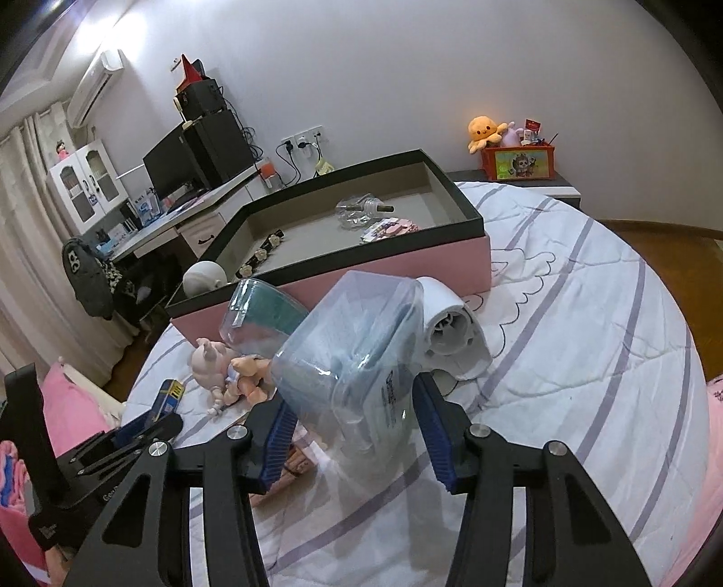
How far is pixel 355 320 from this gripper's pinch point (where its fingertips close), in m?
0.054

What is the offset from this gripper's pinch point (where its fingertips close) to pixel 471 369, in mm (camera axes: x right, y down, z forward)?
(66, -2, 20)

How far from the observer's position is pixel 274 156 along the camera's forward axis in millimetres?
1318

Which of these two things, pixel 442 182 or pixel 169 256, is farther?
pixel 169 256

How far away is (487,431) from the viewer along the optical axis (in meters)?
0.071

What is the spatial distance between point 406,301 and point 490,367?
9.0 centimetres

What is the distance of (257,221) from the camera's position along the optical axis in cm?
39.5

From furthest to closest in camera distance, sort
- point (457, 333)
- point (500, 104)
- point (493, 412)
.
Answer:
point (500, 104), point (457, 333), point (493, 412)

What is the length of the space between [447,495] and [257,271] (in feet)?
0.981

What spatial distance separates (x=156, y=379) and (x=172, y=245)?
2093 mm

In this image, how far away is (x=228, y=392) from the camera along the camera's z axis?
0.185m

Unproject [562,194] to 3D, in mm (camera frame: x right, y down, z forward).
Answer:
(809, -452, 799)

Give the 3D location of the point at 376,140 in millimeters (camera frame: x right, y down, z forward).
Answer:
(102, -827, 1177)

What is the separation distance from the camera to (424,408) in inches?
3.71

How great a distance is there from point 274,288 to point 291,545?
163 mm

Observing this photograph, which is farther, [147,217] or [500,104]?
[147,217]

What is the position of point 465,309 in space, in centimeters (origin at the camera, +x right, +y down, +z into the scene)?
(5.6, 0.0, 13.4)

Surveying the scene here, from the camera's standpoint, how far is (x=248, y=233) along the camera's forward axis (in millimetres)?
387

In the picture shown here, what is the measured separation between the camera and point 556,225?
212mm

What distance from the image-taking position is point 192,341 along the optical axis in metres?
0.245

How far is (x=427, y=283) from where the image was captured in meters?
0.153

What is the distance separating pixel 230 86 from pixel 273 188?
0.684m

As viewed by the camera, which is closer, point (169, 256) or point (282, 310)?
point (282, 310)

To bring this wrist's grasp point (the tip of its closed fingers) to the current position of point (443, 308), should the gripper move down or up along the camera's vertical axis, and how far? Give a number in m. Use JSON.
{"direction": "up", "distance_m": 0.037}

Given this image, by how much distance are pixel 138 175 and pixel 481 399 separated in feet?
8.340

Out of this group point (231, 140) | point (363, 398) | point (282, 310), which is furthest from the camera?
point (231, 140)

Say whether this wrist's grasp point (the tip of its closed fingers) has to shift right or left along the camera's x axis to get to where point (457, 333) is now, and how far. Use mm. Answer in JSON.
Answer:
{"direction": "right", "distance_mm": 56}
